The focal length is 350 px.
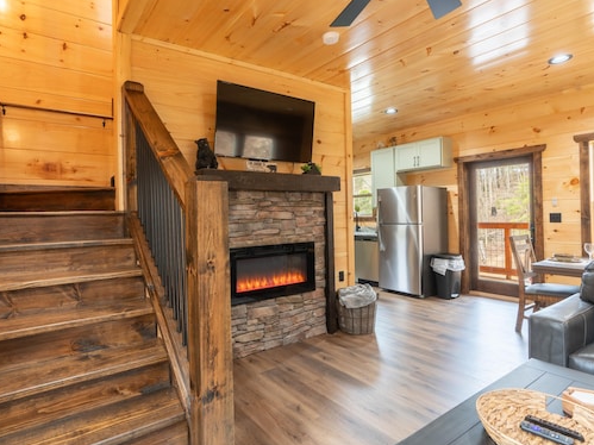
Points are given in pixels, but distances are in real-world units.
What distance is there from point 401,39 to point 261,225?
6.32ft

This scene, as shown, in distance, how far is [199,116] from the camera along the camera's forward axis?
293cm

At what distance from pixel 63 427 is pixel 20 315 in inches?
25.1

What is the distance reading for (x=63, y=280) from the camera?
178 centimetres

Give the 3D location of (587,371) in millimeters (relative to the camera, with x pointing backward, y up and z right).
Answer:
(-2009, -800, 1550)

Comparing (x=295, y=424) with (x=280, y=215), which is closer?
(x=295, y=424)

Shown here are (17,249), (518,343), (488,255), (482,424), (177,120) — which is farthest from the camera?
(488,255)

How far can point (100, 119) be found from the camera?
3.39 meters

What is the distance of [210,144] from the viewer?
9.84 feet

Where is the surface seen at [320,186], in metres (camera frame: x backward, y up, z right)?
(-3.41, 0.35, 0.22)

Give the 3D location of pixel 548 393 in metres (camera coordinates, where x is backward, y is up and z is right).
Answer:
(-1.55, -0.71, 1.04)

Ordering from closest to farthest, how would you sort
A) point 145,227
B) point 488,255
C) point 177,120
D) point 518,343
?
point 145,227
point 177,120
point 518,343
point 488,255

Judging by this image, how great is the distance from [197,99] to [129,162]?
82cm

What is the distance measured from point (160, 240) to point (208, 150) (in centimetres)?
102

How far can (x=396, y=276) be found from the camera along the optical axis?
534 centimetres

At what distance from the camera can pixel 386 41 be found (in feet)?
9.44

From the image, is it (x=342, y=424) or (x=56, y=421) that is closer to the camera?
(x=56, y=421)

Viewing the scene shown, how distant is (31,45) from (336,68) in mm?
2832

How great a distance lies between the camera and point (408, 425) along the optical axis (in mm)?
2075

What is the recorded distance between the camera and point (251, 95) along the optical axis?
3.04 m

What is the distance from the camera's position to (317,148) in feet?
12.2

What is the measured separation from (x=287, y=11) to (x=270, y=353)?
271 centimetres

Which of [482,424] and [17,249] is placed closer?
[482,424]
